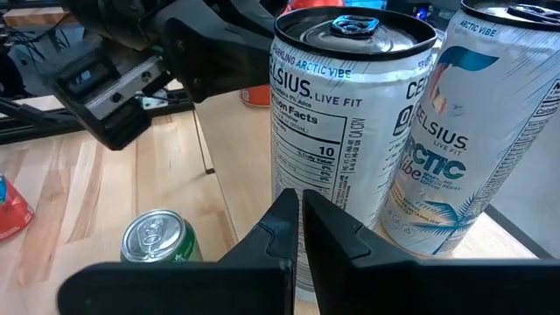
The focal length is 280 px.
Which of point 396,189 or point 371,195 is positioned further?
point 396,189

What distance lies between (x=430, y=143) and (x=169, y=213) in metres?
0.221

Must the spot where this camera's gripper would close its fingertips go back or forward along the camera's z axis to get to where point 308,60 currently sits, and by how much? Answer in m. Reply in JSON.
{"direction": "back", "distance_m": 0.024}

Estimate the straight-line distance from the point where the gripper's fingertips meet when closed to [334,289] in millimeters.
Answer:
43

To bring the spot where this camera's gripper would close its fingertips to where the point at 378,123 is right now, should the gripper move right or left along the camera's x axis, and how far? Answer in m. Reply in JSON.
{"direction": "right", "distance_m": 0.021}

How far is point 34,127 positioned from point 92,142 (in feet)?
0.385

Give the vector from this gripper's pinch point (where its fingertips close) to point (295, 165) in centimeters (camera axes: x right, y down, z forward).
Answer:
(-0.4, -1.4, 0.2)

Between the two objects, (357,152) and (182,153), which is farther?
(182,153)

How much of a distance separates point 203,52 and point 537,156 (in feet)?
7.747

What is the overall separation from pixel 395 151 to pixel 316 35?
0.050 m

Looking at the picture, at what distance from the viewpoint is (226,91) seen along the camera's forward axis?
179 millimetres

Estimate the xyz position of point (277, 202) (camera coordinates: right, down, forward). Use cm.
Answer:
(0.0, 1.5, 9.2)

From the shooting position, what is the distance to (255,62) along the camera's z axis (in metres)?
0.154

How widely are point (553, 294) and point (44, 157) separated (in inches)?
25.77

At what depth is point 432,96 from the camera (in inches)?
5.76

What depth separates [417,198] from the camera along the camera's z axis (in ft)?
0.571

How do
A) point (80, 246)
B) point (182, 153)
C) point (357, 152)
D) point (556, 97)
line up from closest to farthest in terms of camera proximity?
point (357, 152) < point (556, 97) < point (80, 246) < point (182, 153)

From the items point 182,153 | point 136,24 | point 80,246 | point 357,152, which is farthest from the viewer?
point 182,153

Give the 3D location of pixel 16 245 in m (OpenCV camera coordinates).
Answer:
(-0.344, 0.120, 0.371)

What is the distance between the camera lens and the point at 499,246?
20.8 cm

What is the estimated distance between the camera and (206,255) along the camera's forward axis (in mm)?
362

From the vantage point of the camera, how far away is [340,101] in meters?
0.085

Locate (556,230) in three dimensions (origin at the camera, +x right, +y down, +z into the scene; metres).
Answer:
(1.351, 0.370, 1.368)

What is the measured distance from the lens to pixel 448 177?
0.154m

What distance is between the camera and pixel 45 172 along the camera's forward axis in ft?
1.563

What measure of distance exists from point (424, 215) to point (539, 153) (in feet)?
7.489

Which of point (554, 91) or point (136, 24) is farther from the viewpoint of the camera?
point (136, 24)
